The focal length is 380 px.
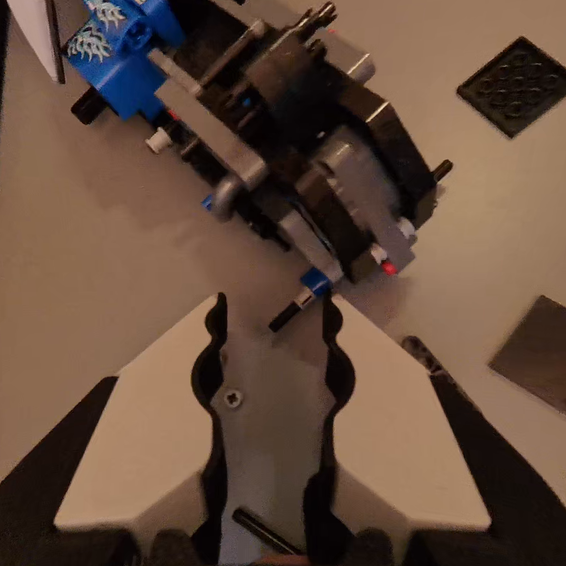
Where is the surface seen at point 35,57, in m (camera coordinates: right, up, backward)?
(-0.151, 0.132, -0.251)

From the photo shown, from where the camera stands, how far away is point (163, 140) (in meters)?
0.162

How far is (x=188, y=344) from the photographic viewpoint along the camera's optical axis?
3.98 inches

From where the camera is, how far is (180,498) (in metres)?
0.062

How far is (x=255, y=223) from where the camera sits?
0.149m

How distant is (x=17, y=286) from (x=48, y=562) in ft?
0.625

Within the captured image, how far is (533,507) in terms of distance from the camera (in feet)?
0.199

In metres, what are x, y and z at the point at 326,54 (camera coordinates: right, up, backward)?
(0.012, 0.063, -0.121)

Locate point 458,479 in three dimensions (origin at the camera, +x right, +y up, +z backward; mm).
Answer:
(32, -36, -65)

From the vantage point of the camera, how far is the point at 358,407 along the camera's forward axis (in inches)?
3.20

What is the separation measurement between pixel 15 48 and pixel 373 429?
1.022 ft

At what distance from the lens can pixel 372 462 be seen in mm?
68

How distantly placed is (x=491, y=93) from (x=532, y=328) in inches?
3.96

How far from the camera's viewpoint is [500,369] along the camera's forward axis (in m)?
0.138

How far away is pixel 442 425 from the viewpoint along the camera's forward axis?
0.077m
